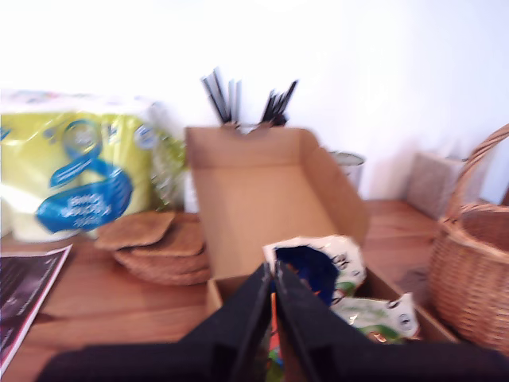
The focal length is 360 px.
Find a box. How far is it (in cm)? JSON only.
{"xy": [269, 186], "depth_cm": 53.7}
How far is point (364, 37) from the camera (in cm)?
71.4
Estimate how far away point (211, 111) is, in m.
0.705
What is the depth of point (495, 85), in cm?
83.4
